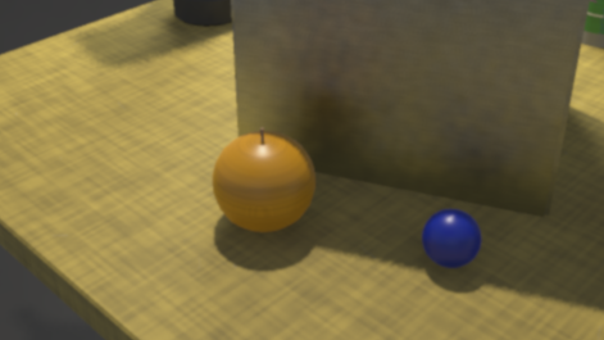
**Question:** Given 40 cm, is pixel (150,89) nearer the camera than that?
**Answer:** Nope

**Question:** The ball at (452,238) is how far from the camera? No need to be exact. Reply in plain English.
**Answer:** The z-distance from the camera to the ball at (452,238) is 54 cm.

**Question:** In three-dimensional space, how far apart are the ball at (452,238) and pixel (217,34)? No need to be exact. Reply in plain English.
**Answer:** The estimated distance from pixel (217,34) to the ball at (452,238) is 43 cm.

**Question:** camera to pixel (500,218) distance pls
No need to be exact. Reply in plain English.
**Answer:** Pixel (500,218) has a depth from the camera of 61 cm.

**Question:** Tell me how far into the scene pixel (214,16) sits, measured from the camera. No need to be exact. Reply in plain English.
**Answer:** The z-distance from the camera to pixel (214,16) is 88 cm.

